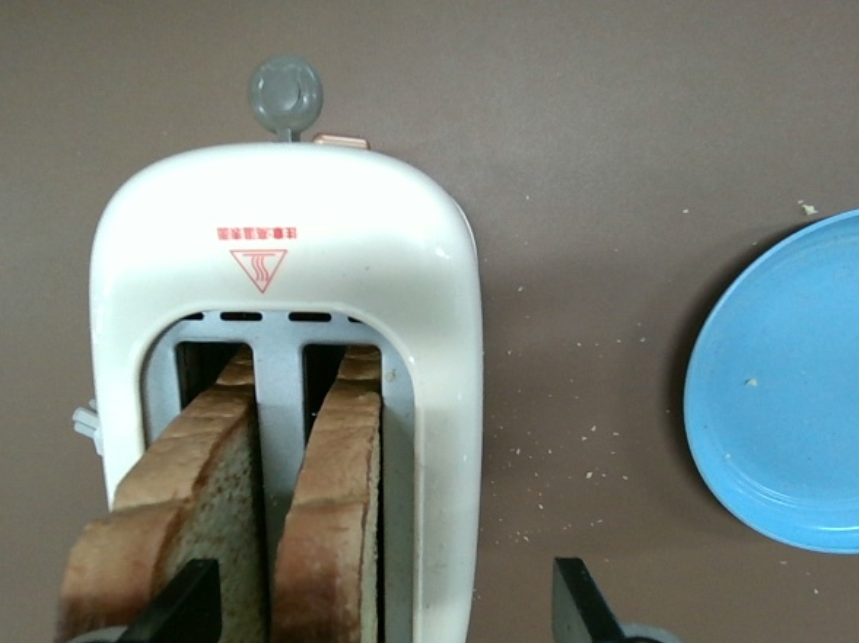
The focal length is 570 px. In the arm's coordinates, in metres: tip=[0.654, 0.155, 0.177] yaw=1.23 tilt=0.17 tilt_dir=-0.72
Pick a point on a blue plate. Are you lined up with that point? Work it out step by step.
Blue plate: at (786, 371)
Spot straight below the gripper: (388, 570)
Error right in the image ≈ 0.209 m
Error up in the image ≈ 0.008 m
Image right, in the arm's axes = (cos(yaw), sin(yaw)) = (cos(1.23), sin(1.23)) = (0.334, 0.942)
Image up, in the arm's axes = (-sin(yaw), cos(yaw)) = (-0.942, 0.334)
Move = error right × image right + error up × image up = 0.209 × (0.334, 0.942) + 0.008 × (-0.942, 0.334) = (0.062, 0.200) m
Goal = tip + move = (0.654, 0.155) + (0.062, 0.200) = (0.716, 0.355) m
Distance to move = √(0.062² + 0.200²) = 0.209 m
Lined up (within 0.02 m)? 0.209 ≥ 0.02, so no
